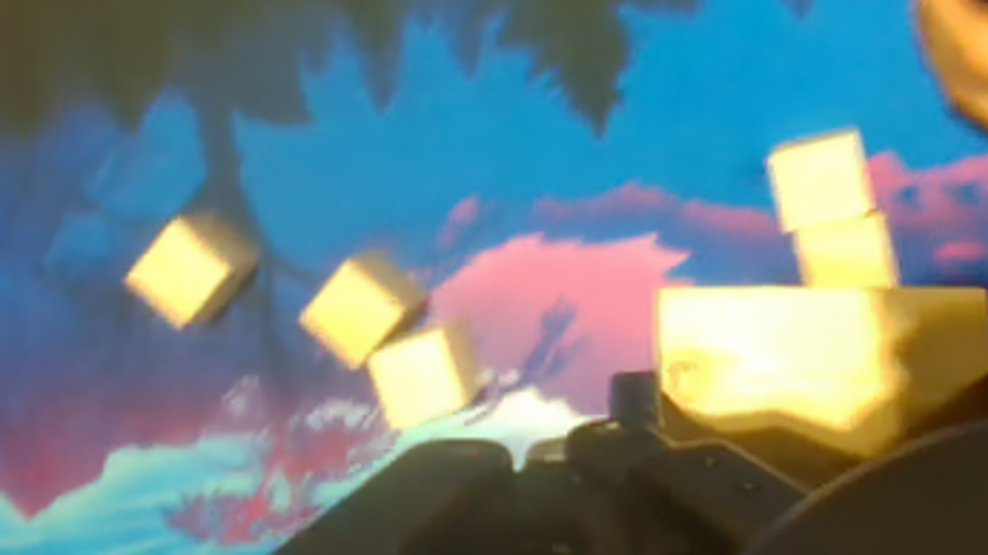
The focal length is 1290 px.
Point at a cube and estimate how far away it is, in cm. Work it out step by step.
Location: (365, 307)
Endpoints: (329, 348), (397, 270)
Size in the image = sqrt((397 - 329)**2 + (348 - 270)**2) = 103 px
Physical size ~ 3.9 cm
Distance from the camera = focal length * physical size / size in the image = 1290 * 3.9 / 103 = 48.8 cm
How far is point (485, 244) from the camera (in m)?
0.514
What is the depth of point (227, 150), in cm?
53.2
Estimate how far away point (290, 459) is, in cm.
53.2
